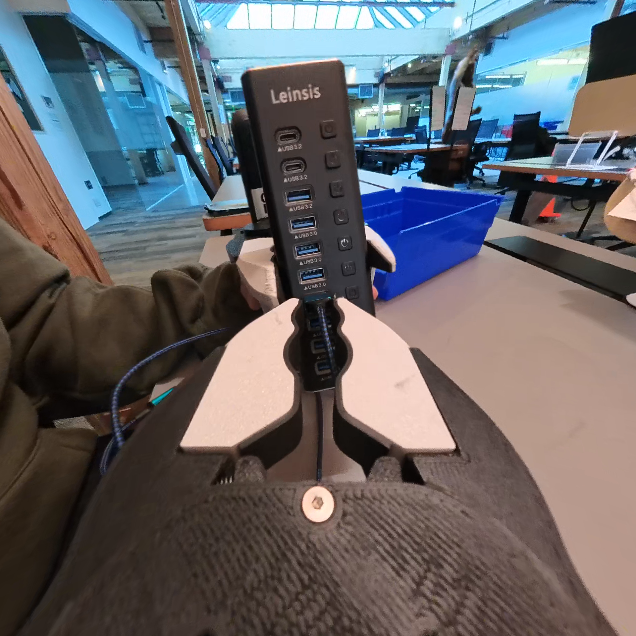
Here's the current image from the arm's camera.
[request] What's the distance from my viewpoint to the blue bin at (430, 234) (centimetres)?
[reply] I'd estimate 36.1 centimetres.
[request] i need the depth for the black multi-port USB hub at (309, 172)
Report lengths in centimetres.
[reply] About 13.4 centimetres.
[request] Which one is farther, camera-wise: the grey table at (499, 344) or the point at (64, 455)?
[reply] The grey table at (499, 344) is more distant.
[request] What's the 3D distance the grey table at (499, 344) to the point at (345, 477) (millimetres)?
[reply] About 228 millimetres apart.
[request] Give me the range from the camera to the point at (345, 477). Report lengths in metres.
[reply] Somewhere near 0.189 metres.
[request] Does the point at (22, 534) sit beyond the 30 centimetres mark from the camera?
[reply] No.
